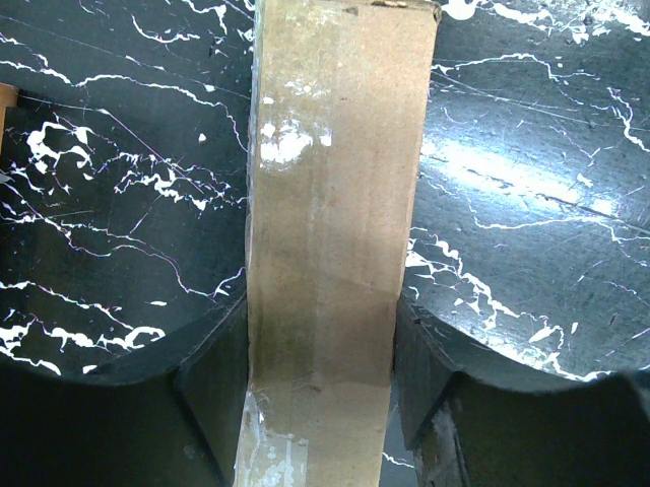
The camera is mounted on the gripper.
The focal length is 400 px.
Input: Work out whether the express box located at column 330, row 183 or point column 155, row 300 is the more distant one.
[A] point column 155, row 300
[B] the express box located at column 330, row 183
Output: A
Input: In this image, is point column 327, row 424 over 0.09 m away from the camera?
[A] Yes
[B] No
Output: A
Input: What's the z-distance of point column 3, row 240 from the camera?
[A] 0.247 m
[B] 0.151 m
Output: A
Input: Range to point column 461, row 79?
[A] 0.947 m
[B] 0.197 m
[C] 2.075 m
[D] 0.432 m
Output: B
